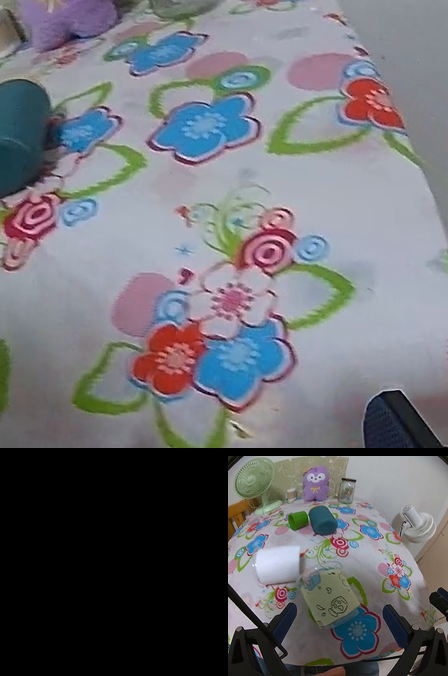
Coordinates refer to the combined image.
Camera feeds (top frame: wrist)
<question>Is the distance from the camera to the flowered table at pixel (x=224, y=193) greater than the distance to point (x=152, y=161)? Return a boolean.</question>
<answer>false</answer>
<question>Which is further into the scene, point (x=420, y=424) or point (x=176, y=173)?</question>
<answer>point (x=176, y=173)</answer>
<question>closest to cam between point (x=108, y=143) and point (x=447, y=363)?</question>
<answer>point (x=447, y=363)</answer>
<question>What's the depth of point (x=162, y=275) in this frame?</question>
<answer>0.250 meters</answer>
